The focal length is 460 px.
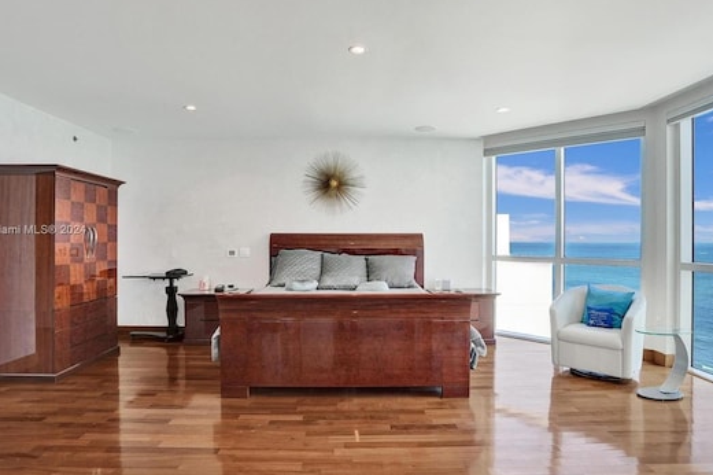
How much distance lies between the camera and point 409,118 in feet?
16.3

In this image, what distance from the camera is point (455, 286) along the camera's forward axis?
603 cm

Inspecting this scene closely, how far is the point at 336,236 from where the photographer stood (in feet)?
19.5

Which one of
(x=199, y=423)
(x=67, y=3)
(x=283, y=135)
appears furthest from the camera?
(x=283, y=135)

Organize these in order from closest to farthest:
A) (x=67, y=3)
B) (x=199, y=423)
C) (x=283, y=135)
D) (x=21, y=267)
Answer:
1. (x=67, y=3)
2. (x=199, y=423)
3. (x=21, y=267)
4. (x=283, y=135)

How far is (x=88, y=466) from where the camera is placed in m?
2.53

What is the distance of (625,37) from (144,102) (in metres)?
3.92

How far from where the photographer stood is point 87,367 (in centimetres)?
452

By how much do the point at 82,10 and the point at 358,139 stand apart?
151 inches

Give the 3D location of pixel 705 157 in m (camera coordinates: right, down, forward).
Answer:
(3.31, -0.76, 4.43)

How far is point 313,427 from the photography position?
120 inches

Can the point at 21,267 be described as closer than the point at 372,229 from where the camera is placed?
Yes

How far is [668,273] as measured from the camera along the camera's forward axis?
4.56 metres

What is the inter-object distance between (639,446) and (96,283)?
4.88 metres

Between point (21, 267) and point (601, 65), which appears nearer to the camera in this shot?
point (601, 65)

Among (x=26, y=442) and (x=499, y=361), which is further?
(x=499, y=361)

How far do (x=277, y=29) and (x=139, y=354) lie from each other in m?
3.88

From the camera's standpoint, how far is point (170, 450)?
2.71 meters

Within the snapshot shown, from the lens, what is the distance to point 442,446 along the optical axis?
9.09 feet

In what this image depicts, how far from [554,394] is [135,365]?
3.87 meters

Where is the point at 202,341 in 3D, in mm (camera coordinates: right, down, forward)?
(-1844, 1235, 5527)

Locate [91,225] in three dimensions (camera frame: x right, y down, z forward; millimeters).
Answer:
(-2736, -121, 4735)

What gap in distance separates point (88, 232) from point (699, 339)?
6058 mm
